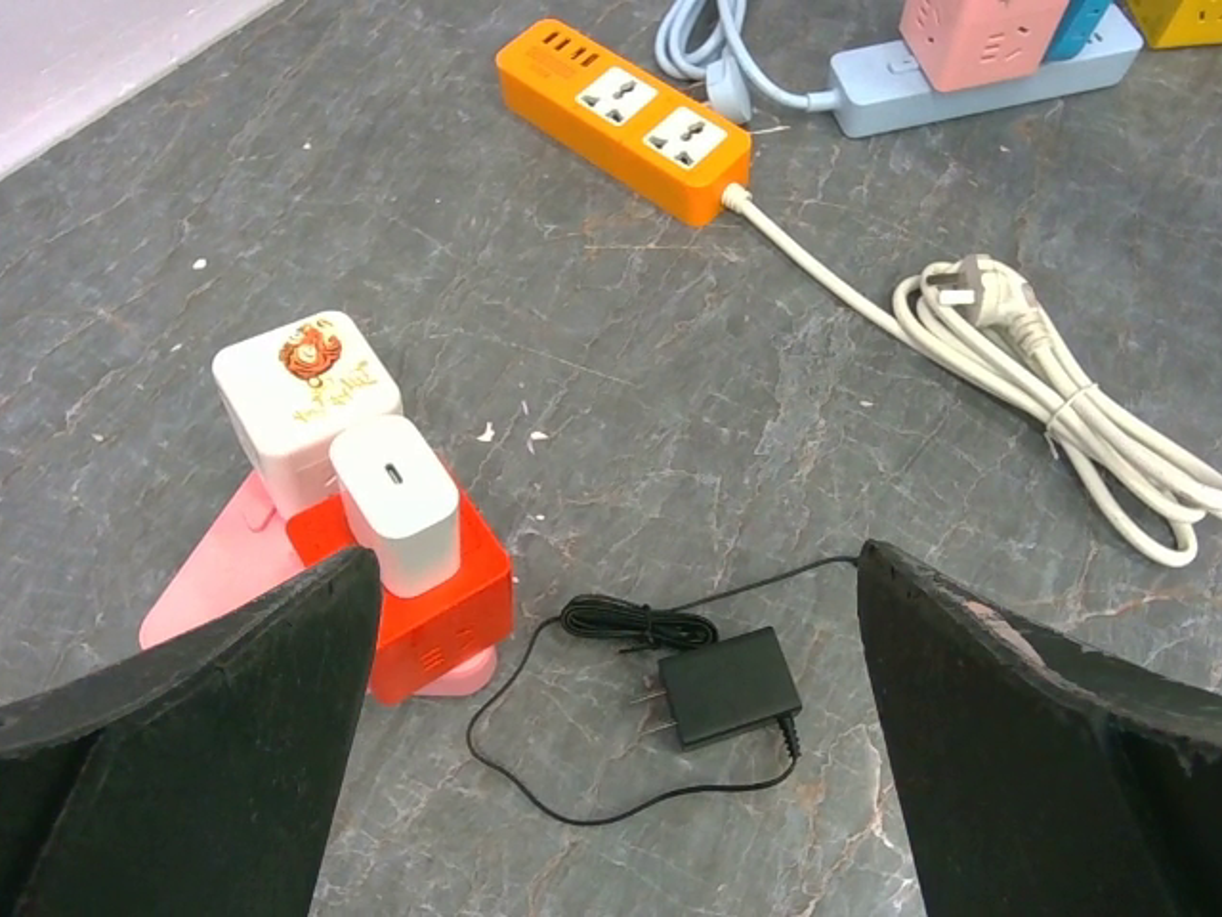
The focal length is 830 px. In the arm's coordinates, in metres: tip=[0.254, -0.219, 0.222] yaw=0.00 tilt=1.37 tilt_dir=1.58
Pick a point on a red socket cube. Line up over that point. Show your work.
Red socket cube: at (443, 606)
Where the gripper would land: (657, 749)
Error right in the image ≈ -0.066 m
Error up in the image ≈ 0.032 m
Image right, in the arm's axes = (cos(yaw), sin(yaw)) = (cos(0.00), sin(0.00)) = (1.000, 0.000)
Image up, in the arm's axes = (-sin(yaw), cos(yaw)) = (0.000, 1.000)
Move = error right × image right + error up × image up = -0.066 × (1.000, 0.000) + 0.032 × (0.000, 1.000) = (-0.066, 0.032) m
Goal = tip + move = (0.254, -0.219) + (-0.066, 0.032) = (0.188, -0.187) m
Length of the move = √((-0.066)² + 0.032²) = 0.073 m
Already lined up (within 0.02 m)? 0.073 ≥ 0.02, so no
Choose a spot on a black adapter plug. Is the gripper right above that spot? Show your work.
Black adapter plug: at (730, 684)
Where the gripper would land: (657, 749)
Error right in the image ≈ 0.030 m
Error up in the image ≈ 0.019 m
Image right, in the arm's axes = (cos(yaw), sin(yaw)) = (cos(0.00), sin(0.00)) = (1.000, 0.000)
Image up, in the arm's axes = (-sin(yaw), cos(yaw)) = (0.000, 1.000)
Move = error right × image right + error up × image up = 0.030 × (1.000, 0.000) + 0.019 × (0.000, 1.000) = (0.030, 0.019) m
Goal = tip + move = (0.254, -0.219) + (0.030, 0.019) = (0.284, -0.200) m
Length of the move = √(0.030² + 0.019²) = 0.036 m
Lined up (within 0.02 m)? 0.036 ≥ 0.02, so no
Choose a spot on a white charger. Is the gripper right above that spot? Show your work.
White charger: at (392, 503)
Where the gripper would land: (657, 749)
Error right in the image ≈ -0.071 m
Error up in the image ≈ 0.050 m
Image right, in the arm's axes = (cos(yaw), sin(yaw)) = (cos(0.00), sin(0.00)) = (1.000, 0.000)
Image up, in the arm's axes = (-sin(yaw), cos(yaw)) = (0.000, 1.000)
Move = error right × image right + error up × image up = -0.071 × (1.000, 0.000) + 0.050 × (0.000, 1.000) = (-0.071, 0.050) m
Goal = tip + move = (0.254, -0.219) + (-0.071, 0.050) = (0.183, -0.169) m
Length of the move = √((-0.071)² + 0.050²) = 0.087 m
Lined up (within 0.02 m)? 0.087 ≥ 0.02, so no
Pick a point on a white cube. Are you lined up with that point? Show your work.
White cube: at (304, 384)
Where the gripper would land: (657, 749)
Error right in the image ≈ -0.126 m
Error up in the image ≈ 0.119 m
Image right, in the arm's axes = (cos(yaw), sin(yaw)) = (cos(0.00), sin(0.00)) = (1.000, 0.000)
Image up, in the arm's axes = (-sin(yaw), cos(yaw)) = (0.000, 1.000)
Move = error right × image right + error up × image up = -0.126 × (1.000, 0.000) + 0.119 × (0.000, 1.000) = (-0.126, 0.119) m
Goal = tip + move = (0.254, -0.219) + (-0.126, 0.119) = (0.128, -0.100) m
Length of the move = √((-0.126)² + 0.119²) = 0.173 m
Lined up (within 0.02 m)? 0.173 ≥ 0.02, so no
